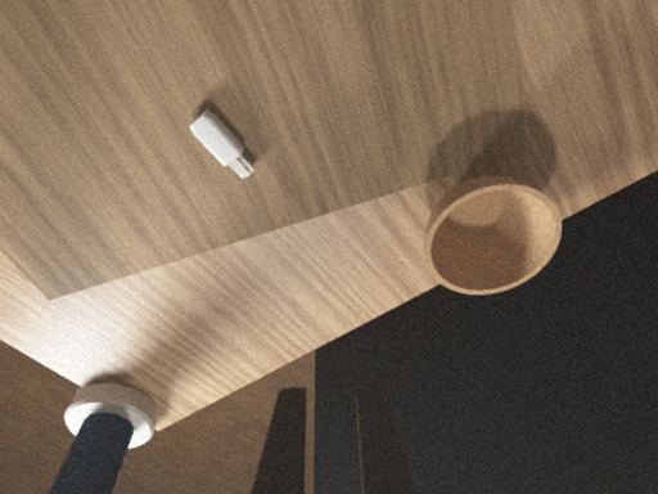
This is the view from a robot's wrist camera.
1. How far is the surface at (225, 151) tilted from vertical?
about 90°
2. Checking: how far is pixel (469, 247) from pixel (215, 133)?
about 21 centimetres
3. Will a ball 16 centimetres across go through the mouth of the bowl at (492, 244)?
no
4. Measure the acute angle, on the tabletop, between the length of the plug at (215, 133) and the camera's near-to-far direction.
about 35°
